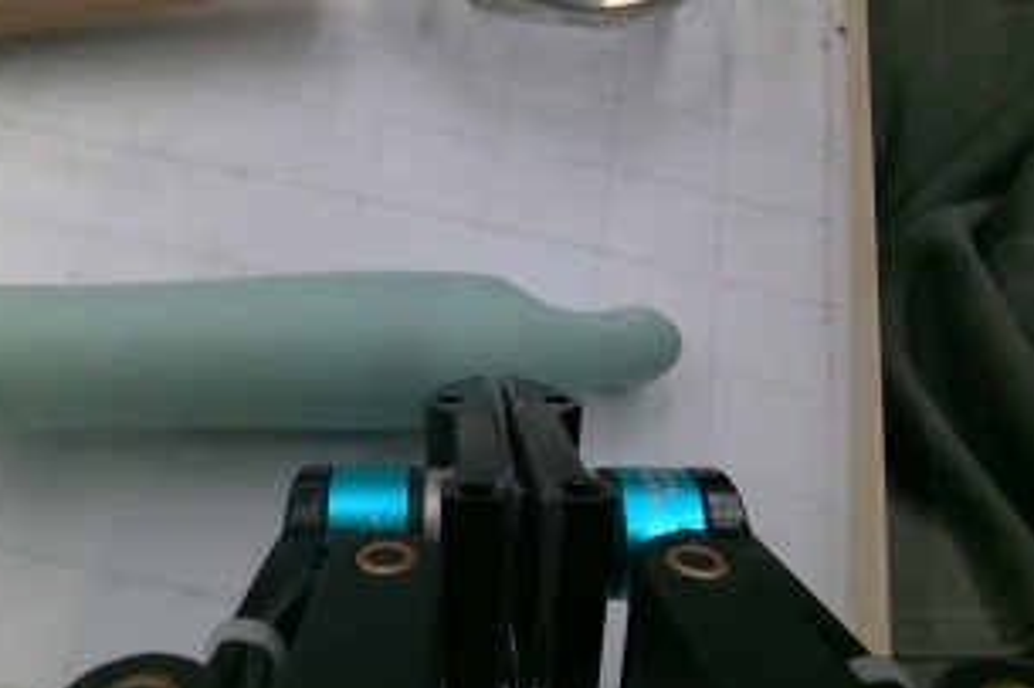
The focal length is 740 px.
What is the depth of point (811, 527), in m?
0.129
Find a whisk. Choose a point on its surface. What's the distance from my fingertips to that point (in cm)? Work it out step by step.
Where the fingertips would meet: pixel (486, 454), depth ≈ 11.4 cm
Whisk: pixel (211, 354), depth ≈ 10.8 cm
Ahead = object depth - fingertip depth = 10.8 - 11.4 = -0.6 cm
Right of the fingertips ≈ -4.1 cm
Down from the fingertips ≈ -1.5 cm
Total distance = √(ahead² + right² + down²) = √((-0.6)² + (-4.1)² + (-1.5)²) = 4.4 cm
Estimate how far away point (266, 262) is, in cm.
13.9
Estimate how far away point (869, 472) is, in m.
0.134
